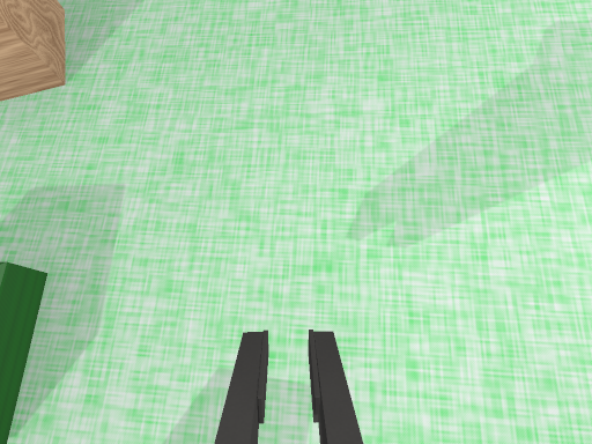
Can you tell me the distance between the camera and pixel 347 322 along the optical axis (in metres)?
0.14

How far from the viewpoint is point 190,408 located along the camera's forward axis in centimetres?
13.5

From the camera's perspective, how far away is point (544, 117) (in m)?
0.16

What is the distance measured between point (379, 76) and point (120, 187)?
0.449ft

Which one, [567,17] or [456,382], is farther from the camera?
[567,17]

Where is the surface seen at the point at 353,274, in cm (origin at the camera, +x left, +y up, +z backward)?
(-2.3, -2.1, -14.7)

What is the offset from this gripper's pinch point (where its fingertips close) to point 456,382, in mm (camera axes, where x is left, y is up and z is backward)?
(-61, -20, -16)

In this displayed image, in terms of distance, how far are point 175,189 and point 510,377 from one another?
156 millimetres

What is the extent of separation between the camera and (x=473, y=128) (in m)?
0.16

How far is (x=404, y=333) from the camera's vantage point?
138mm

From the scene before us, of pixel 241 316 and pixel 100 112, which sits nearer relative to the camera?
pixel 241 316

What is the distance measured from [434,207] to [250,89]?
0.350 ft

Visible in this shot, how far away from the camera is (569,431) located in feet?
0.40

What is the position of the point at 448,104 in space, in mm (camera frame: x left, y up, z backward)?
(-72, 55, -170)

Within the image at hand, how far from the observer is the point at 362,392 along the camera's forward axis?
0.433 feet

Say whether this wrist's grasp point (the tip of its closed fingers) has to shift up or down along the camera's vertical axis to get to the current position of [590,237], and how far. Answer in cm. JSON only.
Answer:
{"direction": "up", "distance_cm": 3.2}

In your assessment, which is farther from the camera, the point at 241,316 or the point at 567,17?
the point at 567,17

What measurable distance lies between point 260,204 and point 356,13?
120 mm

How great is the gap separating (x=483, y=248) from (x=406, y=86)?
0.09 metres

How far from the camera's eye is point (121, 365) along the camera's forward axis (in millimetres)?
143

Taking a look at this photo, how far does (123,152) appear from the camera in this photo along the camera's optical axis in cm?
17.7

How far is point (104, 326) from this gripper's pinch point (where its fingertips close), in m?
0.08

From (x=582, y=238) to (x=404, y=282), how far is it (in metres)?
0.07

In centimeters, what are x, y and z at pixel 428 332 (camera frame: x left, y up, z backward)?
(-5.0, -4.2, -13.7)

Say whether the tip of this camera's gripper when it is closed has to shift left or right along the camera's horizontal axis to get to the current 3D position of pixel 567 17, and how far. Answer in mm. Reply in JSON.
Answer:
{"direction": "right", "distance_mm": 139}
